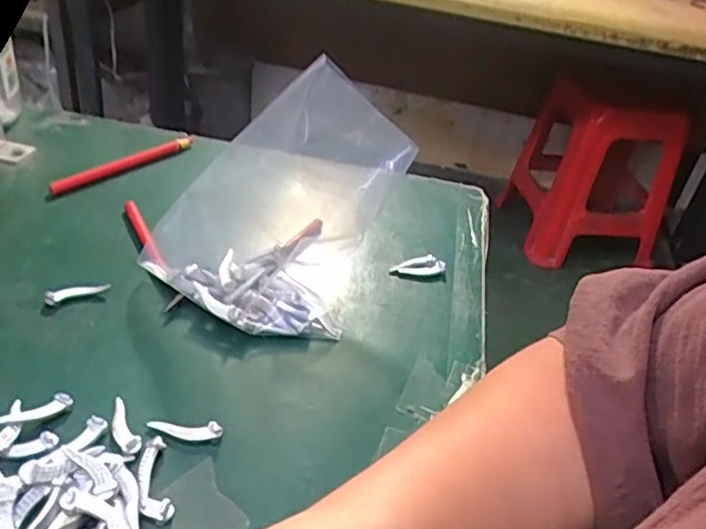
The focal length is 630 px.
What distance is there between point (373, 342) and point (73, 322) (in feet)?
0.621

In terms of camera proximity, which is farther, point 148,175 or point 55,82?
point 55,82

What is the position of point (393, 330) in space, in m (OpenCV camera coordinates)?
(0.027, 0.045, 0.428)

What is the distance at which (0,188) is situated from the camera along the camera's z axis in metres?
0.499

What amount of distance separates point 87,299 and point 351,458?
0.201 meters

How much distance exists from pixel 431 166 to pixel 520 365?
1980mm

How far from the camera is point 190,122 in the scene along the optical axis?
6.819 feet

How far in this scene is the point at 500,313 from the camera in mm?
1726

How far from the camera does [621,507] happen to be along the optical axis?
0.282 meters

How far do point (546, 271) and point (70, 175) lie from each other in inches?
64.13

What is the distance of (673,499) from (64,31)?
1.636 m

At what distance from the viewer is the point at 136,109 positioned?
6.291 ft

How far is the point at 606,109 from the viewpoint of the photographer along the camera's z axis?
1695 mm

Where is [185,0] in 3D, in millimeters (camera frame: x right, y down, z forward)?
(-453, -714, 1712)

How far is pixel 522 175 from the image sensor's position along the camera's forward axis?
2.105 meters

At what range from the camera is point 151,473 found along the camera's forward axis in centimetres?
31.3

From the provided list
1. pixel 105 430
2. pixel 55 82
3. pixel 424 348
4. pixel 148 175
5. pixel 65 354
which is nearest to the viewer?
pixel 105 430

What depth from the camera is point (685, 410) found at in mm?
255

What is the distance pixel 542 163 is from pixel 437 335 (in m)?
2.216

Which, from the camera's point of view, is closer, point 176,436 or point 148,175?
point 176,436

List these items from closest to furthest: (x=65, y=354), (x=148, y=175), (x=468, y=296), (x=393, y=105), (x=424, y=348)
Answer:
(x=65, y=354) → (x=424, y=348) → (x=468, y=296) → (x=148, y=175) → (x=393, y=105)

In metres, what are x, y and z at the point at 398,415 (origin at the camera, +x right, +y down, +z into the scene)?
(0.027, 0.088, 0.368)
